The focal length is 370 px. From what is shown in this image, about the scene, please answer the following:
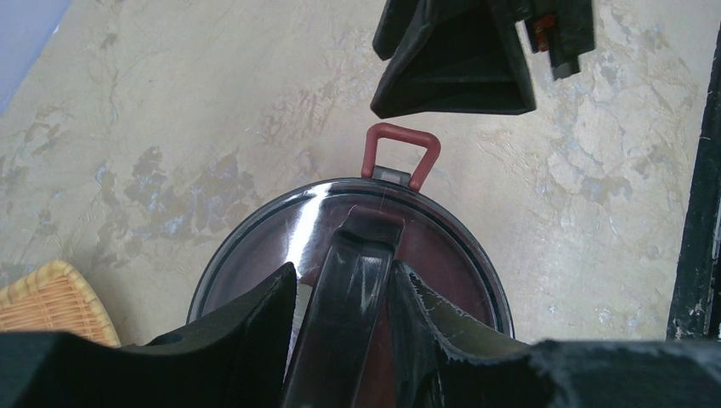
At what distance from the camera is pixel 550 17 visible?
124 mm

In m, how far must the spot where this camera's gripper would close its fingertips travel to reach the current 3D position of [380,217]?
0.033

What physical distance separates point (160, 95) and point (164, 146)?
2.41 inches

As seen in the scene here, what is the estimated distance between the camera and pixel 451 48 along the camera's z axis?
15.1cm

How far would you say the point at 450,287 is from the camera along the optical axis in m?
0.163

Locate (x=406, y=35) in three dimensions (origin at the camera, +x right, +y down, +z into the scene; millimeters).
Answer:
(17, -71, 153)

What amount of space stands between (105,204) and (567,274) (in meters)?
0.458

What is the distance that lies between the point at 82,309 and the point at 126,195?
0.115 metres

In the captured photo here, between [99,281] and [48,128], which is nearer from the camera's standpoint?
[99,281]

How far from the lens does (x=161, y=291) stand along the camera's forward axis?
0.348 metres

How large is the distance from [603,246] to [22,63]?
25.19 inches

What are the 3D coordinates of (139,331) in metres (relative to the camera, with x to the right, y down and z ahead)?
(-0.212, 0.118, 0.340)

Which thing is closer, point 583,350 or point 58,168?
point 583,350

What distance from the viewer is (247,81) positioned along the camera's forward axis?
15.62 inches

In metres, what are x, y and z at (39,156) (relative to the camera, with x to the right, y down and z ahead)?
(-0.347, -0.052, 0.387)

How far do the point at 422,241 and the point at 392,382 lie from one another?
0.063 meters

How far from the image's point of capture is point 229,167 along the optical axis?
0.374 metres

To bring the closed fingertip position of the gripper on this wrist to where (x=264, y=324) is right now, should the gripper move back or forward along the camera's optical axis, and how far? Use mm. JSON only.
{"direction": "back", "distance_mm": 57}

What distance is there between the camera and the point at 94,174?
379 millimetres

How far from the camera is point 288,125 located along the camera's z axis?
15.05 inches

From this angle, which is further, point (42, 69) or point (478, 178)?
point (42, 69)

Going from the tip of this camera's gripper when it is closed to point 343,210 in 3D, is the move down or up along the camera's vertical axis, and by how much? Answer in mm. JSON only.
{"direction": "up", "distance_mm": 22}

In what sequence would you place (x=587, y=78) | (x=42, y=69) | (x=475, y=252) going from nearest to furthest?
(x=475, y=252) < (x=587, y=78) < (x=42, y=69)

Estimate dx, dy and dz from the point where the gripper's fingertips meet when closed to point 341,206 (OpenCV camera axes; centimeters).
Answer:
(-0.4, -2.4, 2.7)

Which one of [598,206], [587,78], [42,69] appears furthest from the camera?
[42,69]

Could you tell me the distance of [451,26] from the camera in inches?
5.54

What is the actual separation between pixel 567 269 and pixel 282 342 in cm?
30.8
